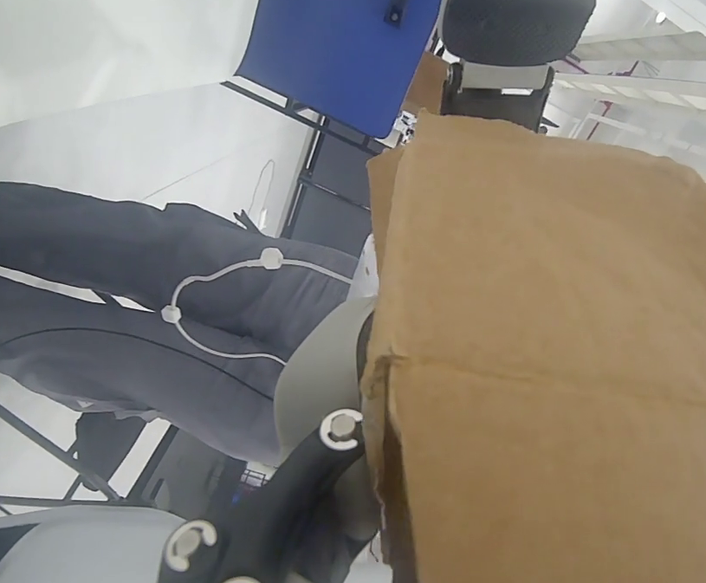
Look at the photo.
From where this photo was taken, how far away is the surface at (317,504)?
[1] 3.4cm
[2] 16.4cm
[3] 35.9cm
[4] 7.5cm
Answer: 4
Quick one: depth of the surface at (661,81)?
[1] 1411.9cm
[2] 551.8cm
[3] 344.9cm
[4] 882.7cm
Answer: 2
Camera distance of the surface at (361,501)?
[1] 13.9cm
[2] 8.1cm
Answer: 2
